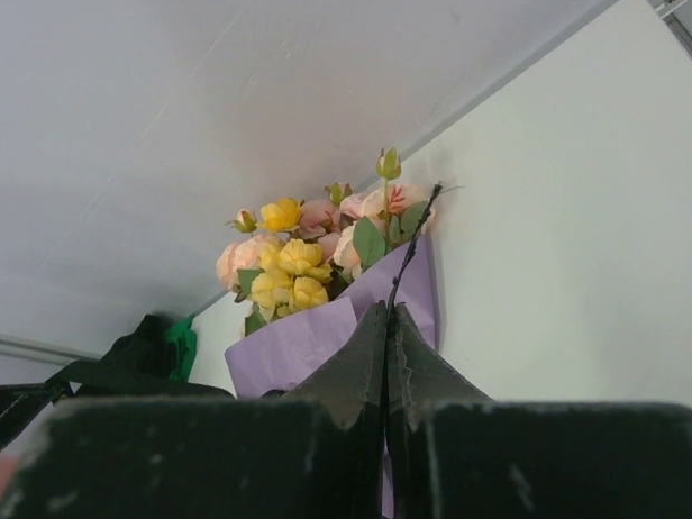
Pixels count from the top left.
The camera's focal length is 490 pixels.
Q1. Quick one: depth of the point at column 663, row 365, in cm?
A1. 29.1 cm

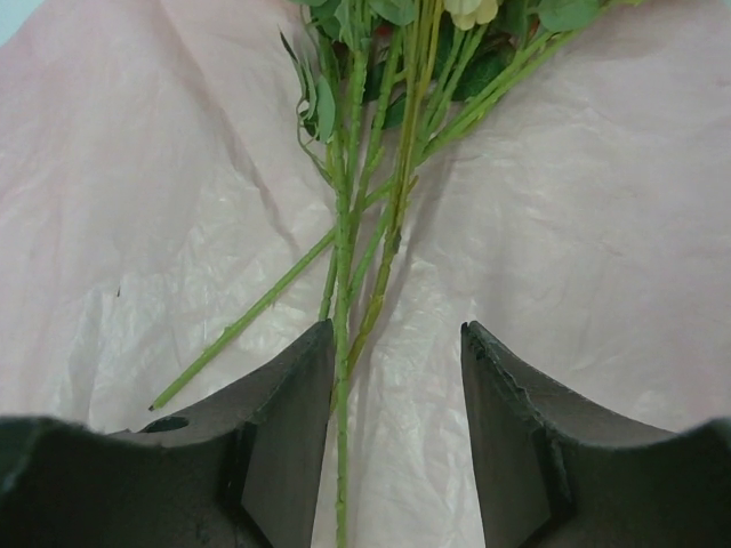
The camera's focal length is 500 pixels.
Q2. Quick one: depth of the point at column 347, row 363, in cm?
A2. 25.1 cm

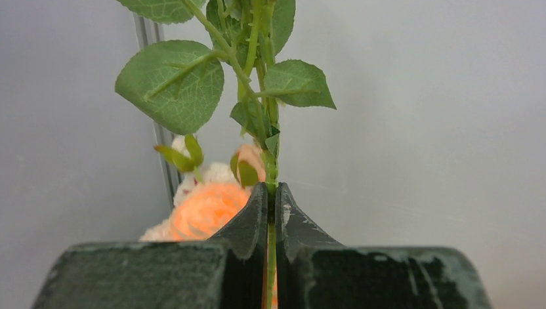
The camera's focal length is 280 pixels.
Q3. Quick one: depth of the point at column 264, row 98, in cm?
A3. 11.6 cm

